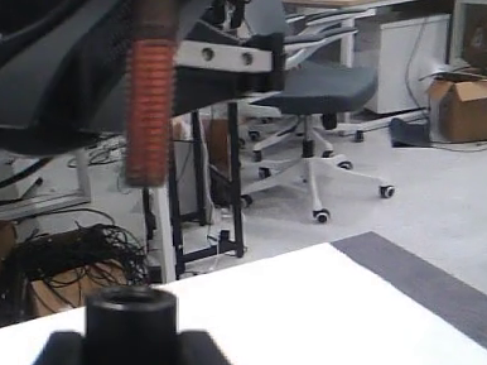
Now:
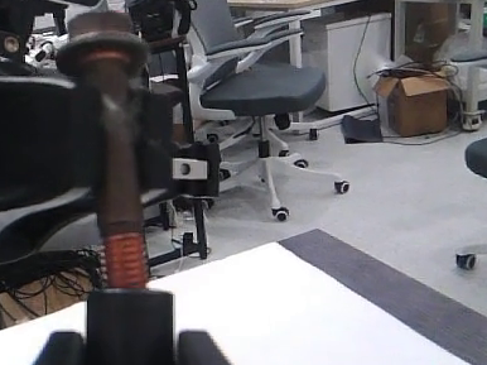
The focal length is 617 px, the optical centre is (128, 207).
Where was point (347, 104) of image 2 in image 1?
[397, 106]
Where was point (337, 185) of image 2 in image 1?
[382, 189]
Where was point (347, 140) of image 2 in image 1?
[394, 144]
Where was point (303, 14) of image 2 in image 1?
[357, 12]
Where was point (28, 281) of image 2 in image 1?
[63, 269]
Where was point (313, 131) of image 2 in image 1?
[359, 133]
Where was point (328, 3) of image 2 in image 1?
[385, 1]
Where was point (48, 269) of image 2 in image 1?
[83, 259]
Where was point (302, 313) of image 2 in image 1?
[354, 319]
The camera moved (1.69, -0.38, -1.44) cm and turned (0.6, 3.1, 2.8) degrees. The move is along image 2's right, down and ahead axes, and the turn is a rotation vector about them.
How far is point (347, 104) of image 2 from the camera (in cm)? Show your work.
Same point in image 1: (397, 106)
Lens distortion: small
With the camera's turn undone = (397, 106) rotated by (-0.6, -3.1, -2.8) degrees = (353, 103)
Shift in x = 353 − 347 = 6 px, too small to triangulate
Depth ≈ 359.3 cm
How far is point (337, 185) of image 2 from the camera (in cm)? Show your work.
Same point in image 1: (382, 189)
Lens distortion: small
With the camera's turn undone = (382, 189) rotated by (-0.6, -3.1, -2.8) degrees = (343, 184)
Shift in x = 343 − 337 = 6 px, too small to triangulate
Depth ≈ 271.2 cm
